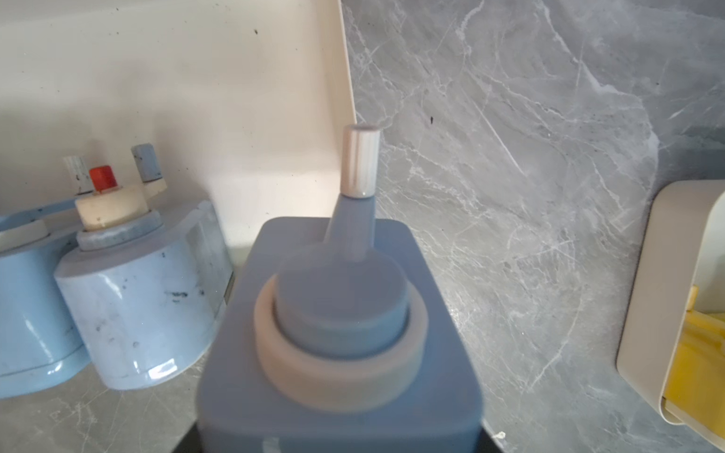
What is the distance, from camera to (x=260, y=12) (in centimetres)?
18.0

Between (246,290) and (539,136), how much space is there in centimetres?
23.7

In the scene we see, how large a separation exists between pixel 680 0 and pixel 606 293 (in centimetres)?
20.8

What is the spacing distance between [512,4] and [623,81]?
102mm

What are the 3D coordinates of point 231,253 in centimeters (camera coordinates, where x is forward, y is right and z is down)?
(21.4, -9.2, 1.7)

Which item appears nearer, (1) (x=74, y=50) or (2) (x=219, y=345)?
(2) (x=219, y=345)

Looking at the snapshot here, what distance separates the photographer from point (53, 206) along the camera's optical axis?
0.490 feet

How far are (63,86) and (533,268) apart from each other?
0.34 metres

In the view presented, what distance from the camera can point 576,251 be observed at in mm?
270

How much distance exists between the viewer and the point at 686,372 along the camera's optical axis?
10.60 inches

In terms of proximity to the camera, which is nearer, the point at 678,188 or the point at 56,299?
the point at 56,299

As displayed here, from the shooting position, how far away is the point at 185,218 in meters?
0.16

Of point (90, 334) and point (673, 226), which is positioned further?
point (673, 226)

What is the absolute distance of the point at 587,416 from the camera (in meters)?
0.32

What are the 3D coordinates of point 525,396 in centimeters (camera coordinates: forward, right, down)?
(30.0, 14.4, 14.2)

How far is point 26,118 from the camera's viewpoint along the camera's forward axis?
0.17 metres

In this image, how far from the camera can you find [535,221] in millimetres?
256
